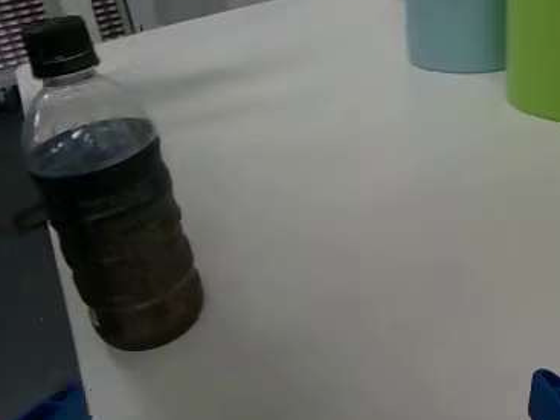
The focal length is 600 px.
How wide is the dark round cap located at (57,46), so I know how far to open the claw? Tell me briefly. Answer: Around 2.8 centimetres, I'd say.
